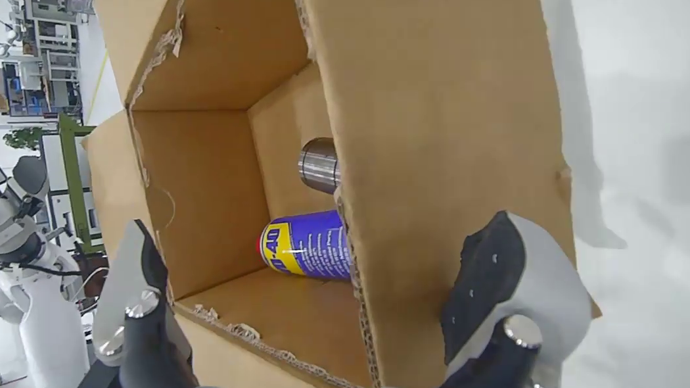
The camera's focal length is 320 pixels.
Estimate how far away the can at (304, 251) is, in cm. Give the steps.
Physical span ≈ 5.8 cm
Endpoints: (304, 214), (304, 275)
Apparent span = 275 − 214 = 61 px
Distance = focal length × physical span ÷ apparent span = 320 × 5.8 ÷ 61 = 30.4 cm
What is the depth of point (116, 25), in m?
0.30
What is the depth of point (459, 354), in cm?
7.9
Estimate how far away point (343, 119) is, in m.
0.11
